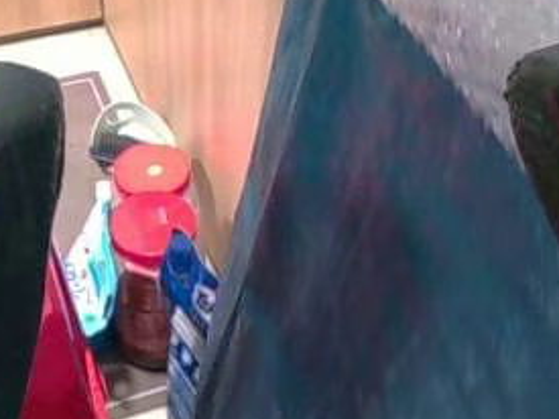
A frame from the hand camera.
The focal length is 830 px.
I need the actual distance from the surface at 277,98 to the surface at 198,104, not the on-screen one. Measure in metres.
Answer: 0.519
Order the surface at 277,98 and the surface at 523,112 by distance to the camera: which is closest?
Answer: surface at 523,112
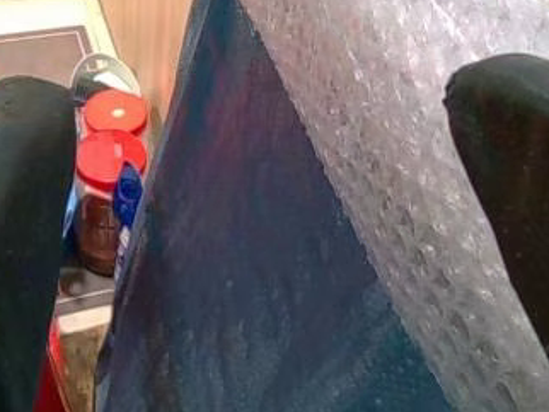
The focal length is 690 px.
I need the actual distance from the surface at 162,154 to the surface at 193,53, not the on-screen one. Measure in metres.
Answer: 0.079
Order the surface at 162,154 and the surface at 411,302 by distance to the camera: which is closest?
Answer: surface at 411,302
